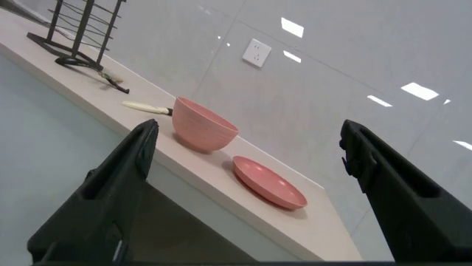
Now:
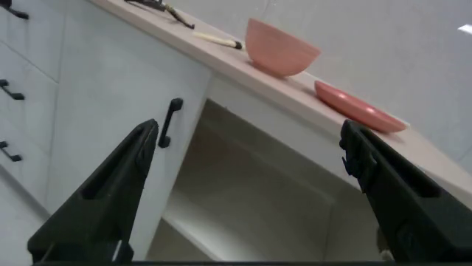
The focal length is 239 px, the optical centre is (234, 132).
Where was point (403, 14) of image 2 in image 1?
[315, 94]
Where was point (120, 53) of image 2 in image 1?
[39, 117]
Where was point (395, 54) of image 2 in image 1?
[311, 125]
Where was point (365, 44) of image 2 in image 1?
[288, 115]
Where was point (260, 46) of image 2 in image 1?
[185, 124]
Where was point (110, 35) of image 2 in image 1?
[30, 98]
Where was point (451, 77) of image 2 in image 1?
hidden
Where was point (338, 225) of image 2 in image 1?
out of view
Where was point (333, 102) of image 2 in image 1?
[245, 180]
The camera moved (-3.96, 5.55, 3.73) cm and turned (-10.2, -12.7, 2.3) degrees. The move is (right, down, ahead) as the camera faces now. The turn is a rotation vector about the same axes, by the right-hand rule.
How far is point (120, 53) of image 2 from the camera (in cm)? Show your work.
In image 1: (39, 117)
Lens distortion: small
With the camera's turn undone = (39, 117) rotated by (10.2, 12.7, -2.3) degrees = (111, 84)
Parallax in y = 84 - 53 = 31 px
Pixels from centre = 84 - 132 = -48 px
Depth = (focal length × move down - pixels from centre × move ahead) / parallax = (239 × 5.55 - (-48) × 3.73) / 31 = (1326.45 - (-179.04)) / 31 = 1505.49 / 31 = 48.6 cm
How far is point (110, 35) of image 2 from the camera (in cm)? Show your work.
In image 1: (30, 98)
Lens distortion: small
With the camera's turn undone = (30, 98) rotated by (10.2, 12.7, -2.3) degrees = (101, 68)
Parallax in y = 68 - 35 = 33 px
Pixels from centre = 68 - 132 = -64 px
Depth = (focal length × move down - pixels from centre × move ahead) / parallax = (239 × 5.55 - (-64) × 3.73) / 33 = (1326.45 - (-238.72)) / 33 = 1565.17 / 33 = 47.4 cm
